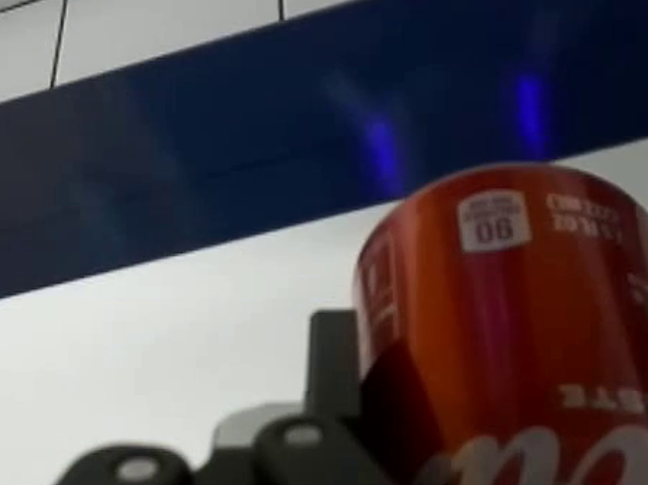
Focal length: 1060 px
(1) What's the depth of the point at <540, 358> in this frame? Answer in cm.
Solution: I'd say 14.3 cm.
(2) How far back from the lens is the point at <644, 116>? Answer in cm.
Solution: About 22.4 cm from the camera.
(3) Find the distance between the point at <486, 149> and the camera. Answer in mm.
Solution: Maybe 233 mm.
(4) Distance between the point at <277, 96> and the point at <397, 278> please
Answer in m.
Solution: Somewhere around 0.112 m.
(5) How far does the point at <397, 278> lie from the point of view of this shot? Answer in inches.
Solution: It's 6.5 in away.
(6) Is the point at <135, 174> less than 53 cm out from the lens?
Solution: yes
